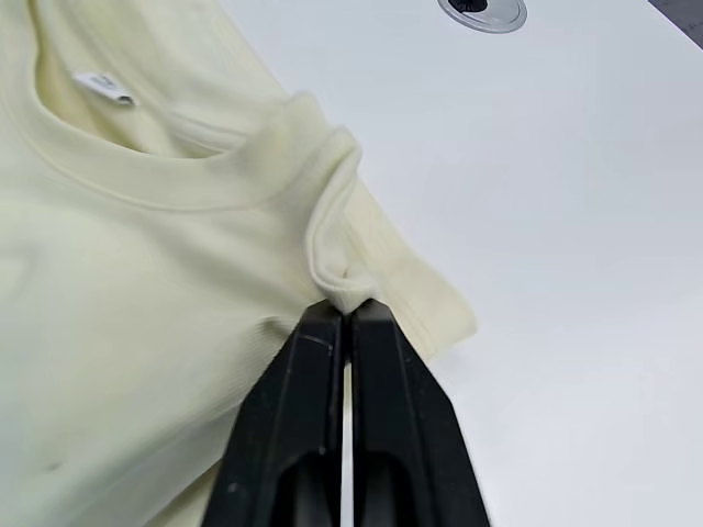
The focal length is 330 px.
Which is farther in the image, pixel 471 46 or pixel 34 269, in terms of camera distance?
pixel 471 46

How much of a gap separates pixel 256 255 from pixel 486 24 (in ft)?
0.69

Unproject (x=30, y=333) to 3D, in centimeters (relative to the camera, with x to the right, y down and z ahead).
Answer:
(-11.4, 1.9, 11.7)

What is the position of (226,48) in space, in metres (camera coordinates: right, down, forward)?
(-0.062, -0.116, 0.166)

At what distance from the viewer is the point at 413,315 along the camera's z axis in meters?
0.12

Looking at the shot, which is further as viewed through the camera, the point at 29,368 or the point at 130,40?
the point at 130,40

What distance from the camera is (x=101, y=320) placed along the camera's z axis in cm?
11.8

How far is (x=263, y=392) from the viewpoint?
0.205ft

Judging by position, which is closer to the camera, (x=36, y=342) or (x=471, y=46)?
(x=36, y=342)

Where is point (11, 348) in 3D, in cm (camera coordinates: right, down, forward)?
(-12.0, 2.4, 11.6)

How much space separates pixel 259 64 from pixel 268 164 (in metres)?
0.08

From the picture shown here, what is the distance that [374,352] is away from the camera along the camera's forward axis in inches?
2.68

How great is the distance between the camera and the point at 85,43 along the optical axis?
0.520ft

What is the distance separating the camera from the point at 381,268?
0.383 feet

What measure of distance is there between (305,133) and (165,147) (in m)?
0.06

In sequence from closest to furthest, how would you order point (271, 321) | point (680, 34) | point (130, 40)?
point (271, 321), point (130, 40), point (680, 34)

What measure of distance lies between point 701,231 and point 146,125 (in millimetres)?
268

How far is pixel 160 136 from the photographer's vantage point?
13.9 cm

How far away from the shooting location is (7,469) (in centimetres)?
10.6

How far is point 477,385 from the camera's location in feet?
0.41

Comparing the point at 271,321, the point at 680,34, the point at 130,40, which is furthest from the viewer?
the point at 680,34

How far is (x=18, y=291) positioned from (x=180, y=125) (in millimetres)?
87

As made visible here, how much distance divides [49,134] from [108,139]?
2.3 cm
